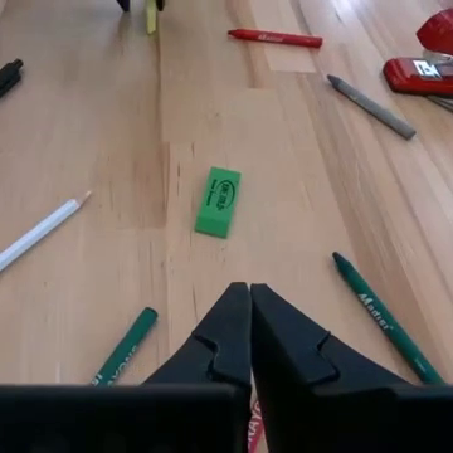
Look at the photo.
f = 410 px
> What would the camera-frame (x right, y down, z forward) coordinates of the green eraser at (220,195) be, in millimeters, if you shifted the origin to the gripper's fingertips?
-6, -38, 141
